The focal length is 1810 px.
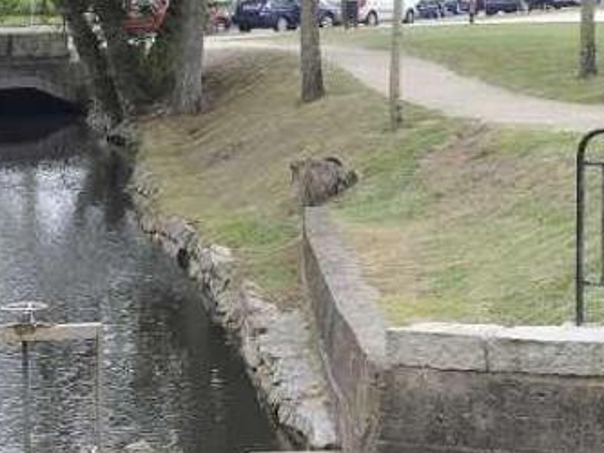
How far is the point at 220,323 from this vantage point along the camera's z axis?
67.2ft

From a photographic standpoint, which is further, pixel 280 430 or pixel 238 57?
pixel 238 57

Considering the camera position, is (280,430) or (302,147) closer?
(280,430)

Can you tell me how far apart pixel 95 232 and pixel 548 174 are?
1089 cm

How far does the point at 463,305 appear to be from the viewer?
14.5 m

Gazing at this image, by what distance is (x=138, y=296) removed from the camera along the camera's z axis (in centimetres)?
2221

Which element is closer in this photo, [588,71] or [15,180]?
[588,71]

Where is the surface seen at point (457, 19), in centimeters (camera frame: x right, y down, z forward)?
(563, -755, 6741)

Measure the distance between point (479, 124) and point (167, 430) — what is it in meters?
8.62

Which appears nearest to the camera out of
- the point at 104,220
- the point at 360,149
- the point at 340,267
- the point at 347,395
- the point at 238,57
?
the point at 347,395

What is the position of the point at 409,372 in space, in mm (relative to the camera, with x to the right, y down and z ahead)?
(680, 933, 11672)

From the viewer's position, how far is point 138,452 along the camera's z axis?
45.4 ft

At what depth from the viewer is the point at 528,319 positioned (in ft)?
44.1

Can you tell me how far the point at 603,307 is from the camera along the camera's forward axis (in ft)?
43.1

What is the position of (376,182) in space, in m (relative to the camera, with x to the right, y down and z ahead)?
(0.88, -0.53, 21.93)

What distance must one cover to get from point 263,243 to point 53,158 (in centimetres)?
1895

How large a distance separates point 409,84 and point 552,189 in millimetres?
13467

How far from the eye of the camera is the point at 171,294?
22.4 metres

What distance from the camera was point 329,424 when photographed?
48.1 ft

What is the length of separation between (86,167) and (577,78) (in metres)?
12.4

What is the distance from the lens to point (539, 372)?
11.2 metres

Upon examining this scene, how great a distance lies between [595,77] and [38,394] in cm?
1507

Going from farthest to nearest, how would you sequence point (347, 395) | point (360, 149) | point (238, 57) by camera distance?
1. point (238, 57)
2. point (360, 149)
3. point (347, 395)
